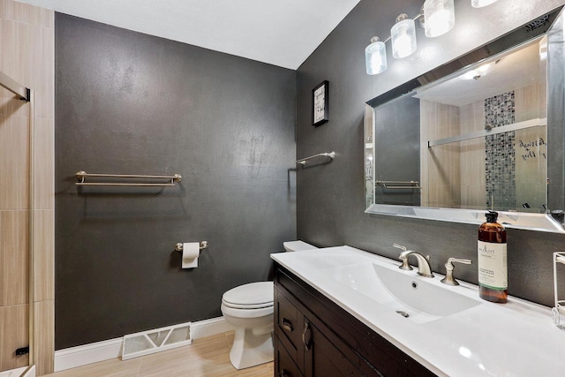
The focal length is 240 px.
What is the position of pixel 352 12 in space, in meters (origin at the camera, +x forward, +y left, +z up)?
(1.55, -0.45, 1.14)

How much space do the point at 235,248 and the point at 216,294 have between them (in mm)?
401

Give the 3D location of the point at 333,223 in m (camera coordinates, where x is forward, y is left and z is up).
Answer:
(1.74, -0.37, -0.26)

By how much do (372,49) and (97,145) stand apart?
1893mm

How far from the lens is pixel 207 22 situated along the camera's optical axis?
67.4 inches

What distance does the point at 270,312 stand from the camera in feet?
5.29

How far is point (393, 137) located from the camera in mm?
1289

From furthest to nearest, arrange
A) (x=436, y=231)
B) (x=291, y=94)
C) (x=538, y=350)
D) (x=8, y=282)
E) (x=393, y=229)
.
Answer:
(x=291, y=94) > (x=8, y=282) > (x=393, y=229) > (x=436, y=231) > (x=538, y=350)

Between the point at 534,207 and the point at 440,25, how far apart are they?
0.75 meters

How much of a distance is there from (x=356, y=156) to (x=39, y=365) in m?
2.43

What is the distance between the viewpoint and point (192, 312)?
6.33ft

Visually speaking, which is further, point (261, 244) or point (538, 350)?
point (261, 244)

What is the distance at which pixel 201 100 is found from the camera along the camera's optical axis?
78.3 inches

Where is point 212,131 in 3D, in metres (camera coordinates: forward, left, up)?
(2.02, 0.59, 0.48)

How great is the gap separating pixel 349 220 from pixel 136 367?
1733 millimetres

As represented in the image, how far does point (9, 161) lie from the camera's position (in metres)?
1.49

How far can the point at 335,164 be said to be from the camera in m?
1.74

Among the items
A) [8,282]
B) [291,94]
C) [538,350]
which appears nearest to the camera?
[538,350]

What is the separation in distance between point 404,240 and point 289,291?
2.03ft

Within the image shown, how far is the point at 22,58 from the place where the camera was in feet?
5.05

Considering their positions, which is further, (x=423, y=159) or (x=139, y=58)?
(x=139, y=58)

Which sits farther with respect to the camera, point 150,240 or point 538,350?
point 150,240

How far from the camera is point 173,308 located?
6.16 feet
